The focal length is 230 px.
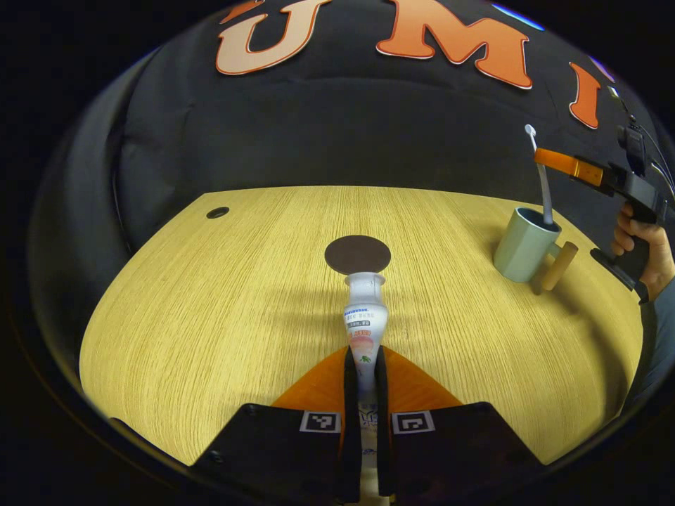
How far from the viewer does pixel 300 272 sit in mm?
304

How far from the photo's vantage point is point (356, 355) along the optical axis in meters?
0.112

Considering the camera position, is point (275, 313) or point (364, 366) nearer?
point (364, 366)

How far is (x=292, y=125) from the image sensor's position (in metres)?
0.489

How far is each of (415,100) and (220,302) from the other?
0.633 m

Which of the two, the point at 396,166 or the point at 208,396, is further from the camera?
the point at 396,166

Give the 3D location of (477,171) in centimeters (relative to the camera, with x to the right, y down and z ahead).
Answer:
(39.8, -27.6, 52.5)

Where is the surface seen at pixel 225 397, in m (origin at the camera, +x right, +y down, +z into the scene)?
(-0.117, 0.156, 0.156)

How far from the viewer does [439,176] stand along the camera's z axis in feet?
1.809

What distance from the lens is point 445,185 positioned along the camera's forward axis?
0.570 metres

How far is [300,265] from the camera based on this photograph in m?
0.316

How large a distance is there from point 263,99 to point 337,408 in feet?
2.195

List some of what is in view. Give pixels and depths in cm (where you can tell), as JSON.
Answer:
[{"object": "wooden desktop", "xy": [211, 317], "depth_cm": 23.8}, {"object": "pale green cup", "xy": [523, 245]}, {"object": "round dark coaster", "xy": [357, 254]}, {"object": "white toothpaste tube", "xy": [365, 317]}, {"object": "white toothbrush", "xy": [545, 190]}]

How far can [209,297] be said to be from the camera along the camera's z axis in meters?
0.265

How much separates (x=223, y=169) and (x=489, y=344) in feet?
2.486

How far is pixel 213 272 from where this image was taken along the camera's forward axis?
1.007 feet

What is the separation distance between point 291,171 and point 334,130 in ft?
0.562

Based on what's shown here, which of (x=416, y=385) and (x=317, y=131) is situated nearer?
(x=416, y=385)
